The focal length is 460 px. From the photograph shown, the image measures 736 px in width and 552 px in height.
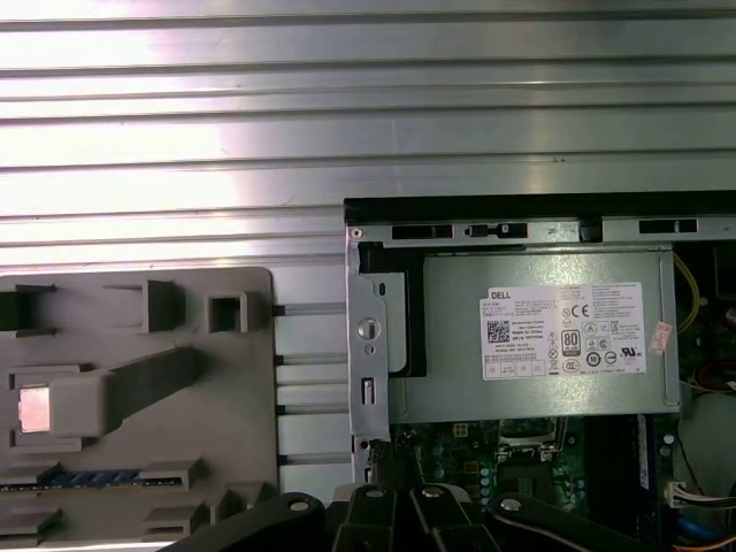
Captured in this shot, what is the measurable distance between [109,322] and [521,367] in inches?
12.33

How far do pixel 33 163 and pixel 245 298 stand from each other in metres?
0.221

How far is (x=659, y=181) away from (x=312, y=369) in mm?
326

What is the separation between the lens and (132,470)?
0.350 meters

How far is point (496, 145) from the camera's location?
0.375 m

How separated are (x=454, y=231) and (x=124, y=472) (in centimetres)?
31.7

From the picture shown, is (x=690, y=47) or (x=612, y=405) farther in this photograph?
(x=690, y=47)

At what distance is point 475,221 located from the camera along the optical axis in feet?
0.663

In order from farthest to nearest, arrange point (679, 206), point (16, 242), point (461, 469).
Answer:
point (16, 242)
point (461, 469)
point (679, 206)

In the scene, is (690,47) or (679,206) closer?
(679,206)

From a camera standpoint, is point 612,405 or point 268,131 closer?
point 612,405

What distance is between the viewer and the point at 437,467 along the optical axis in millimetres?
345

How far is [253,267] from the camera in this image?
36.5cm

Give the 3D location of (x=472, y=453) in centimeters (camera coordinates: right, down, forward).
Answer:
(8.1, 12.9, 34.6)

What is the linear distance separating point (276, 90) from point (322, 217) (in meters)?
0.113

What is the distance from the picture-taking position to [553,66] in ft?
1.236

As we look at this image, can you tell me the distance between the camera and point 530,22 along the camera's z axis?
1.237 feet

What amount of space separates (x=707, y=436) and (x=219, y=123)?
46.9cm

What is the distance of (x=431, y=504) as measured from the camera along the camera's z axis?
4.10 inches

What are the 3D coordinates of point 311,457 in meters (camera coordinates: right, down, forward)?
(-0.044, 0.138, 0.363)

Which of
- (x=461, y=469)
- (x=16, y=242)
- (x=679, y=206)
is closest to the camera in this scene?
(x=679, y=206)

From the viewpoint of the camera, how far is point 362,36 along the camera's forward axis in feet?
1.232

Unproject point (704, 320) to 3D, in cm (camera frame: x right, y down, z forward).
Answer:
(25.0, 2.7, 33.3)
